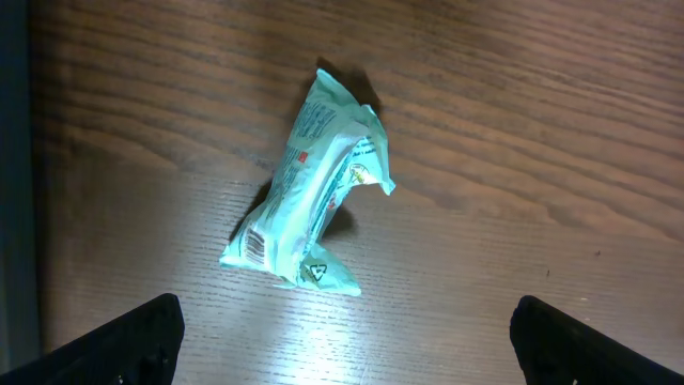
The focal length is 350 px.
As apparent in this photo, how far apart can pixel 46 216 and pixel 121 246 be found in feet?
0.15

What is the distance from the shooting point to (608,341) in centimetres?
6.8

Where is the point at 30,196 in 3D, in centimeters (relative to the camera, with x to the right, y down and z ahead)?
(-18.0, 0.2, 19.6)

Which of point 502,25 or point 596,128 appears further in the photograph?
point 596,128

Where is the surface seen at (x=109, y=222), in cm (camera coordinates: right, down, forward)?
(-14.3, 1.8, 20.9)

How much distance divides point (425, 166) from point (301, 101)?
0.283 ft

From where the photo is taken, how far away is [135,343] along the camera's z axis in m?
0.08

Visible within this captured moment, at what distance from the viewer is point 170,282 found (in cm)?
22.1

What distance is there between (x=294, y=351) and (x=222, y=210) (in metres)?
0.11

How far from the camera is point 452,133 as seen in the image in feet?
0.71

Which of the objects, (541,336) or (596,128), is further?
(596,128)

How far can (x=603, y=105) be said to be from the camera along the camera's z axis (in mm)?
222

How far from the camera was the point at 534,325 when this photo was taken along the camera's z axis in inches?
3.35

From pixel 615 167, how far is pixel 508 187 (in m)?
0.08

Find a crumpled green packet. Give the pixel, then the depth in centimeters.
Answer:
(315, 187), 16.9 centimeters

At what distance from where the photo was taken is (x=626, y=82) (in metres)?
0.22

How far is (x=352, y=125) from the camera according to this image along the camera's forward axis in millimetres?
170
